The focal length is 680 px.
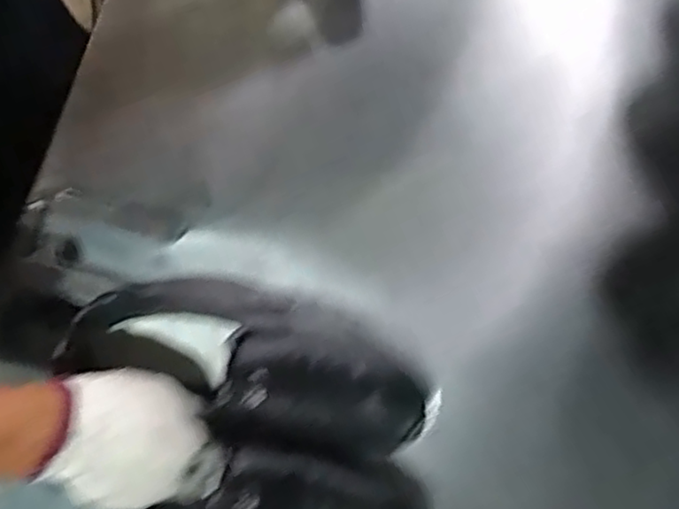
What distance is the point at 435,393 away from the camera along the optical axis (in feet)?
1.791

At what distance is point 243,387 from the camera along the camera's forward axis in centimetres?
46.9

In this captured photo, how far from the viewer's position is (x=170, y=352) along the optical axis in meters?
0.538

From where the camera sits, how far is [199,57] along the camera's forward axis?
0.662m

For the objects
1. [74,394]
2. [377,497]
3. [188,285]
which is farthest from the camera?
[188,285]

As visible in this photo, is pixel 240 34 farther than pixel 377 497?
Yes

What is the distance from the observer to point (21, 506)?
1.812 ft

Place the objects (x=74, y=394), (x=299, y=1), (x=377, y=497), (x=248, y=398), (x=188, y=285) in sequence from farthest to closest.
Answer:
1. (x=299, y=1)
2. (x=188, y=285)
3. (x=377, y=497)
4. (x=248, y=398)
5. (x=74, y=394)

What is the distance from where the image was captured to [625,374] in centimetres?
52.6

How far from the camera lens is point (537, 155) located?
3.902ft

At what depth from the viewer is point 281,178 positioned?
650 mm

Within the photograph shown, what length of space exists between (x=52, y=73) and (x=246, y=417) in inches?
14.33

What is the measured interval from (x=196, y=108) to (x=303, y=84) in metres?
0.110

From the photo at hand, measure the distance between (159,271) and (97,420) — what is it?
190mm

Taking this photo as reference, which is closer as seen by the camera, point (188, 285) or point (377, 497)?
point (377, 497)

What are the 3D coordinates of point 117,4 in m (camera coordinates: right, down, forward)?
(-0.219, -0.246, 0.659)

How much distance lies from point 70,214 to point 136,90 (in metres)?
0.165

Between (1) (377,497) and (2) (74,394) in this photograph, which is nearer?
(2) (74,394)

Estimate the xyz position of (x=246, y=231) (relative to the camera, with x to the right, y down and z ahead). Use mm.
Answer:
(-89, -22, 645)

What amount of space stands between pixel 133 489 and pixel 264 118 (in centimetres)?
36.3

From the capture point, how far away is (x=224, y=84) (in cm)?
66.0

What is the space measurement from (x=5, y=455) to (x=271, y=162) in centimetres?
35.9

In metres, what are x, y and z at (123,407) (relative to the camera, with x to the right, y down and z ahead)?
(-0.142, 0.101, 0.439)
